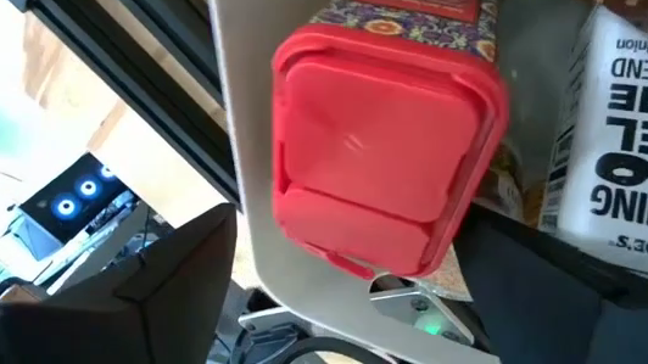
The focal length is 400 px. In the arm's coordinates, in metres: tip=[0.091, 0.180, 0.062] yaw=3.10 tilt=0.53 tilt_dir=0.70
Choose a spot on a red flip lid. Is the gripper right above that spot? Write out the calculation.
Red flip lid: pixel (384, 151)
Where the gripper would land: (344, 217)
Offset right in the picture: about 0.009 m
Offset up in the picture: about 0.031 m
Picture right, in the arm's axes = (cos(yaw), sin(yaw)) = (cos(3.10), sin(3.10)) = (-0.999, 0.042)
Picture up, in the arm's axes = (-sin(yaw), cos(yaw)) = (-0.042, -0.999)
Move = offset right * picture right + offset up * picture up = 0.009 * (-0.999, 0.042) + 0.031 * (-0.042, -0.999) = (-0.010, -0.031) m
Target = tip + move = (0.091, 0.180) + (-0.010, -0.031) = (0.081, 0.149) m
Distance to move = sqrt((-0.010)^2 + (-0.031)^2) = 0.033 m
Lined up (within 0.02 m)? 0.033 >= 0.02, so no
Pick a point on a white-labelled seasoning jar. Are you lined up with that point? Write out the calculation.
White-labelled seasoning jar: pixel (635, 145)
Where the gripper would land: (344, 217)
Offset right in the picture: about 0.057 m
Offset up in the picture: about 0.033 m
Picture right, in the arm's axes = (cos(yaw), sin(yaw)) = (cos(3.10), sin(3.10)) = (-0.999, 0.042)
Picture up, in the arm's axes = (-sin(yaw), cos(yaw)) = (-0.042, -0.999)
Move = offset right * picture right + offset up * picture up = 0.057 * (-0.999, 0.042) + 0.033 * (-0.042, -0.999) = (-0.058, -0.031) m
Target = tip + move = (0.091, 0.180) + (-0.058, -0.031) = (0.033, 0.149) m
Distance to move = sqrt((-0.058)^2 + (-0.031)^2) = 0.066 m
Lined up (within 0.02 m)? 0.066 >= 0.02, so no
